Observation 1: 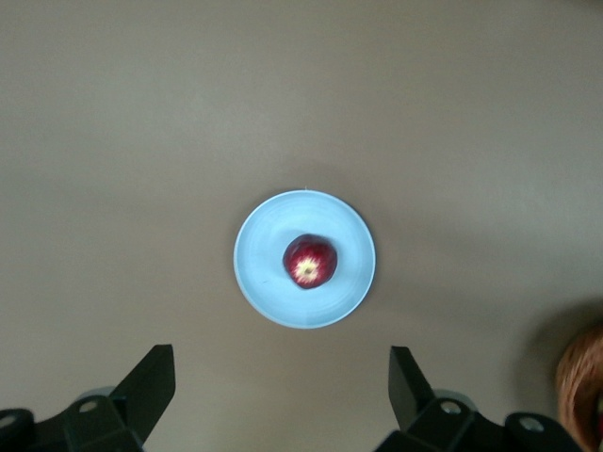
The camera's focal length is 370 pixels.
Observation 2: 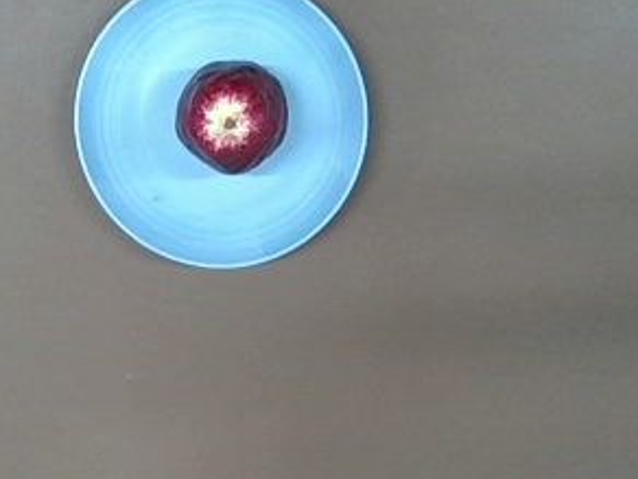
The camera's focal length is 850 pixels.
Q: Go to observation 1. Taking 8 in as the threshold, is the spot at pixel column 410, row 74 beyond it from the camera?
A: Yes
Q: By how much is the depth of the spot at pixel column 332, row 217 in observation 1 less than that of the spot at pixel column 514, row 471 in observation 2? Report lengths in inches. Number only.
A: 5.4
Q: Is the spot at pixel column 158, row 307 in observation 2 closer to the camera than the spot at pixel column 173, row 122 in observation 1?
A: No
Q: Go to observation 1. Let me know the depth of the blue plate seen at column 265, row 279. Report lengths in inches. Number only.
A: 21.4
